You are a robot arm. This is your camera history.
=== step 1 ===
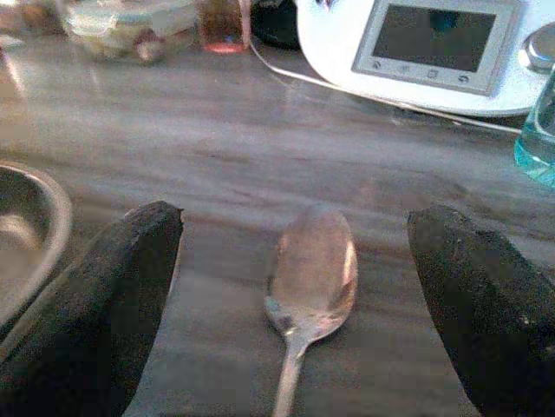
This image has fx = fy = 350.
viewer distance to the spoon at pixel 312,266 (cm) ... 17.4
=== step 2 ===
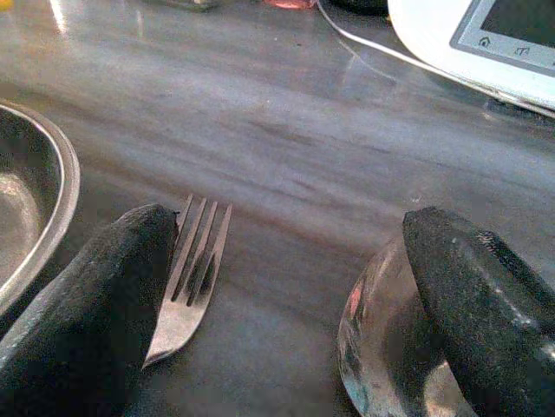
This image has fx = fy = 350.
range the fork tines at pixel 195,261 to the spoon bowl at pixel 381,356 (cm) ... 7.4
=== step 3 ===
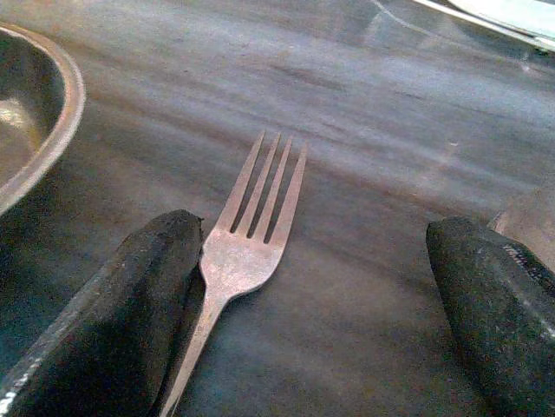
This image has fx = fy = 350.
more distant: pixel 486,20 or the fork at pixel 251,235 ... pixel 486,20
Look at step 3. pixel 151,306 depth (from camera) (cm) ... 6.9
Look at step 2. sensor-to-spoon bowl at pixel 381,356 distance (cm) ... 11.0
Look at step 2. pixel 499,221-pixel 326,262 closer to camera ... pixel 326,262
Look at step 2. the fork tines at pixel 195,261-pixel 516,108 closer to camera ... fork tines at pixel 195,261
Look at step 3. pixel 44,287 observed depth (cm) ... 9.3
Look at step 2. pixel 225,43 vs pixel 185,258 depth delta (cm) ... 19.2
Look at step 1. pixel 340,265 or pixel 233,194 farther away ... pixel 233,194
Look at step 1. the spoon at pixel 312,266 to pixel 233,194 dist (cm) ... 8.0
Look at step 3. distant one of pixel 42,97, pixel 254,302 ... pixel 42,97
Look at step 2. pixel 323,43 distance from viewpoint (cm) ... 35.2
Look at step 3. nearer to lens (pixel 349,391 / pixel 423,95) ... pixel 349,391
